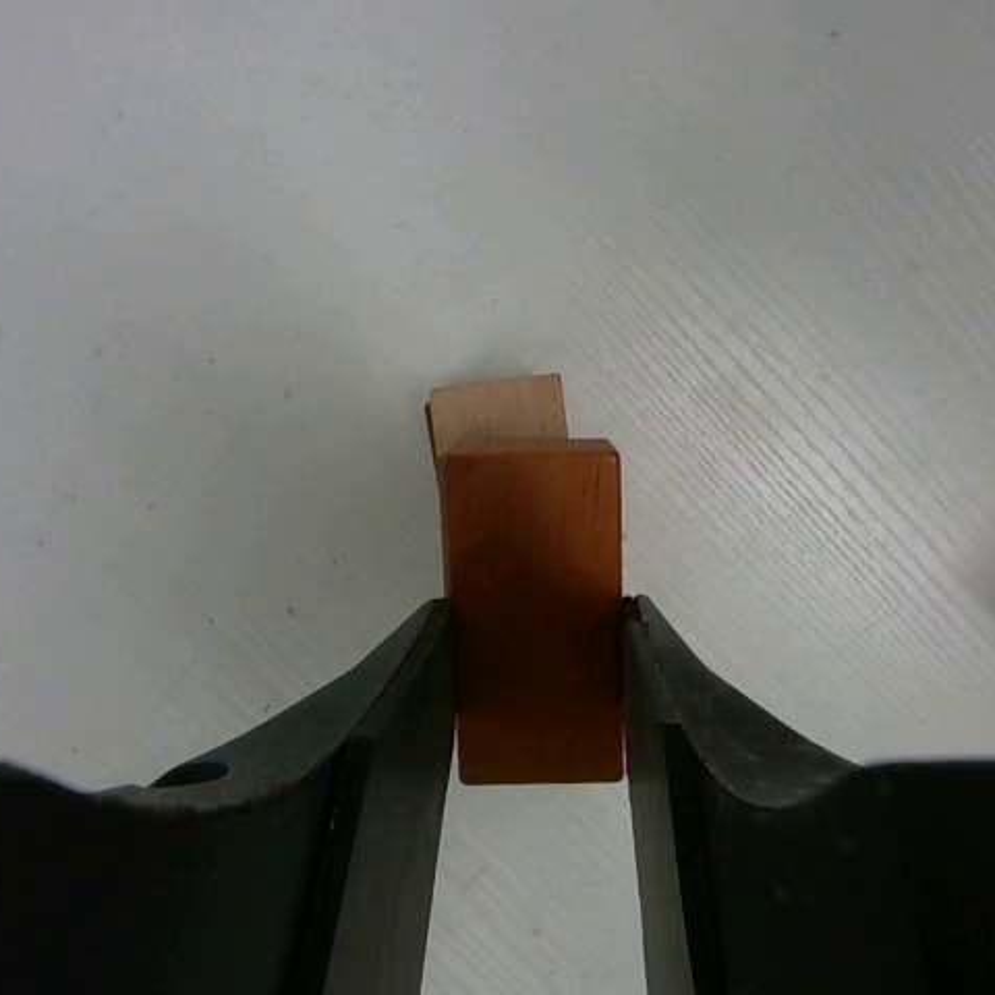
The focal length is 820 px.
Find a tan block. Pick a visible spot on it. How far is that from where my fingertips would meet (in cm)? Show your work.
Where the fingertips would meet: at (541, 609), depth ≈ 14.9 cm
Tan block: at (494, 409), depth ≈ 18.4 cm
Forward = object depth − fingertip depth = 18.4 − 14.9 = 3.5 cm
Right of the fingertips ≈ -1.2 cm
Down from the fingertips ≈ -4.0 cm
Straight-line distance = √(forward² + right² + down²) = √(3.5² + (-1.2)² + (-4.0)²) = 5.4 cm
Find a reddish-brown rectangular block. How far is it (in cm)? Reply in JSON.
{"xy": [535, 602], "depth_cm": 13.9}
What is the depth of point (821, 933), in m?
0.03
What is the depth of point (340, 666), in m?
0.22
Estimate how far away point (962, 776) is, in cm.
3.3
